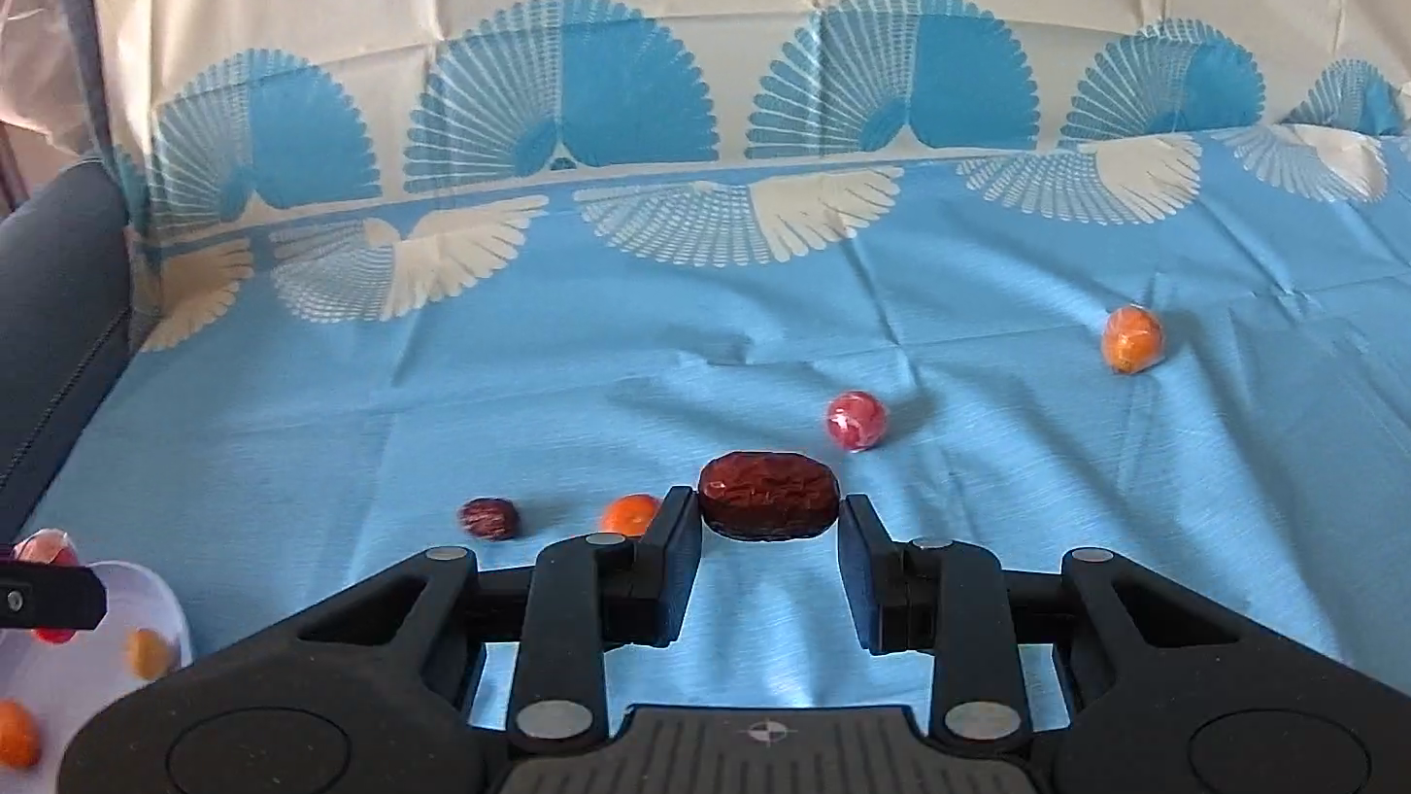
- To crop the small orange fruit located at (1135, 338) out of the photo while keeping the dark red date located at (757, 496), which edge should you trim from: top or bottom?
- top
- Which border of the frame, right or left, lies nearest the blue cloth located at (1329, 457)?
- right
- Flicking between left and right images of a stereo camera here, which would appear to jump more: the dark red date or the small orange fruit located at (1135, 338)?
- the dark red date
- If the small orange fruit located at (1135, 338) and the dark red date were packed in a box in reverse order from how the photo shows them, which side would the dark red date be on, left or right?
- right
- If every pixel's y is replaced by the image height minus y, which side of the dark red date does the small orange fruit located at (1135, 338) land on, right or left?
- right
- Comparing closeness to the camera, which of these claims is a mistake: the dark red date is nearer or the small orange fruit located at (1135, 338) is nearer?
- the small orange fruit is nearer
